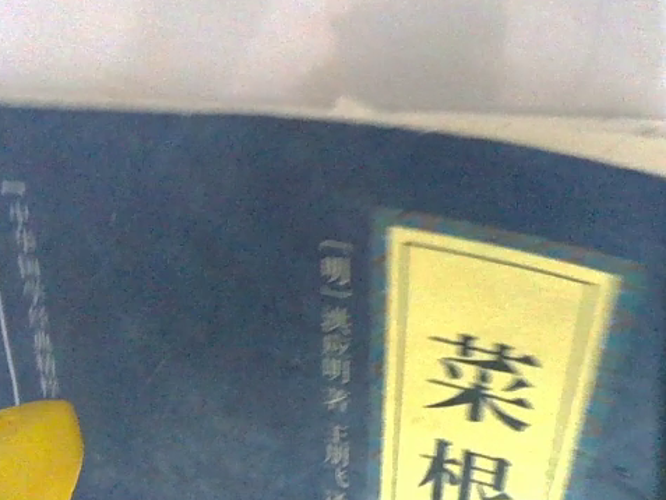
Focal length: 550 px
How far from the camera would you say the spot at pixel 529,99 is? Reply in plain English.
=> Maybe 9.1 centimetres.
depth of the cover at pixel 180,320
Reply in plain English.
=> That's 9.5 centimetres.
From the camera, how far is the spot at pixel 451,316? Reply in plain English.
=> The depth is 7.8 centimetres.
